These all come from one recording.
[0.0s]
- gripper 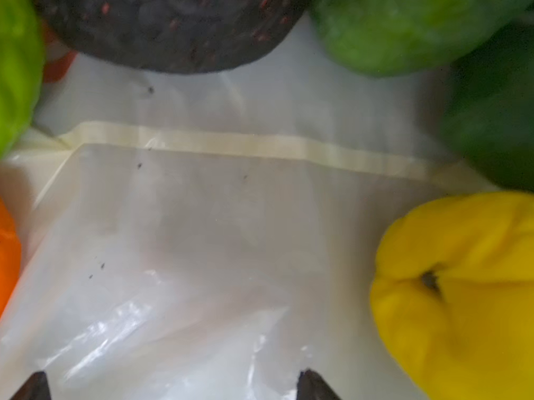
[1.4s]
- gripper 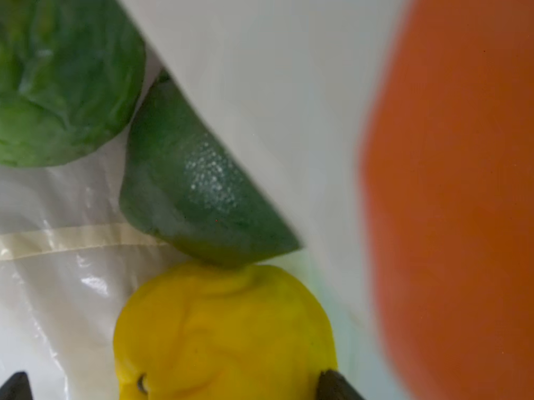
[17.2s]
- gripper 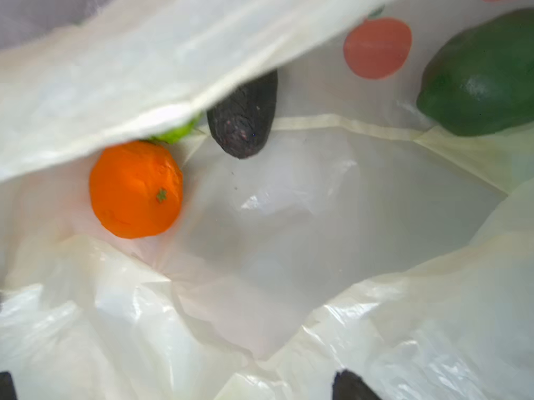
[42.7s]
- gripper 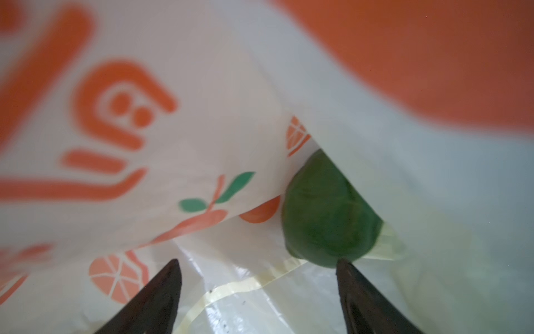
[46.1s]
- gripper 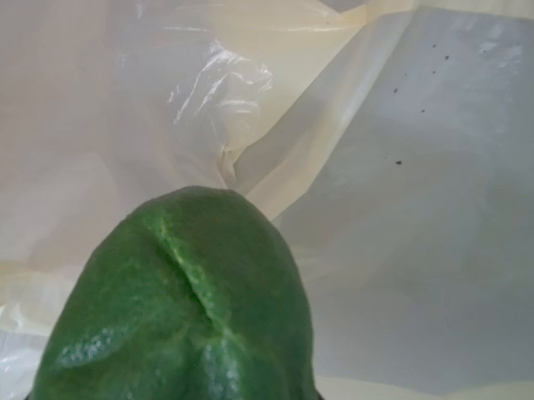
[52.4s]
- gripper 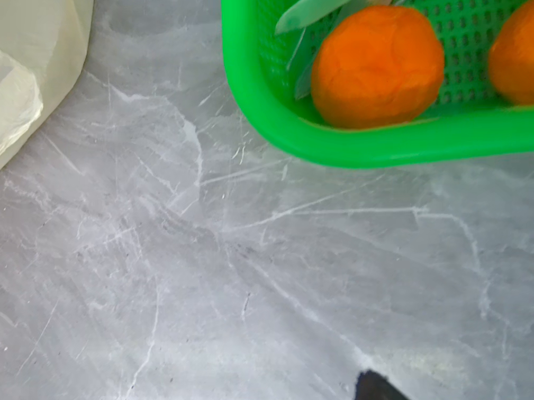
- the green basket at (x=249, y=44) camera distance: 190 mm.
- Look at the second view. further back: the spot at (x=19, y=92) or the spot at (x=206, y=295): The spot at (x=206, y=295).
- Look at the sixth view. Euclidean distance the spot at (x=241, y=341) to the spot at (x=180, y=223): 97 mm.
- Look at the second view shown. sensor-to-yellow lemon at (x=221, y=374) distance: 97 mm.
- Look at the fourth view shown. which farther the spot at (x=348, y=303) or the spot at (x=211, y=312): The spot at (x=211, y=312).
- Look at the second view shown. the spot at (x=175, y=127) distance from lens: 84 mm.
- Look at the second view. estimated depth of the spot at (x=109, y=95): 69 mm.
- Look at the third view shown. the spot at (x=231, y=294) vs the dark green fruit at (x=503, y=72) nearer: The dark green fruit at (x=503, y=72).
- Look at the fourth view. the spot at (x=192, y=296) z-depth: 181 mm.
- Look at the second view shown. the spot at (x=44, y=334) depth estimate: 124 mm.
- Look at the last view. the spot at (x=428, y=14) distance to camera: 274 mm.
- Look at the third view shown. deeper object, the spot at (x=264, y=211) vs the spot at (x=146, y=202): The spot at (x=264, y=211).
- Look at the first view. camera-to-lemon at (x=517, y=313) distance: 109 mm.
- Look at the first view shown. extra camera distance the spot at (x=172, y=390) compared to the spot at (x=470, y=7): 60 mm.
